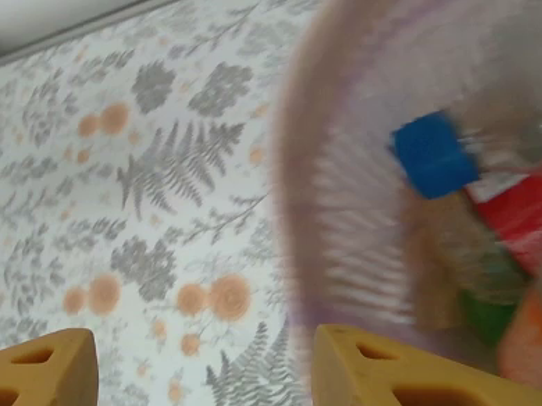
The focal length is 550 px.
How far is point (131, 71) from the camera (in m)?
0.633
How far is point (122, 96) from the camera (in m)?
0.628
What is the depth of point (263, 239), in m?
0.481
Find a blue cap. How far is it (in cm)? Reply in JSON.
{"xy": [427, 145], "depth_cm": 19.6}
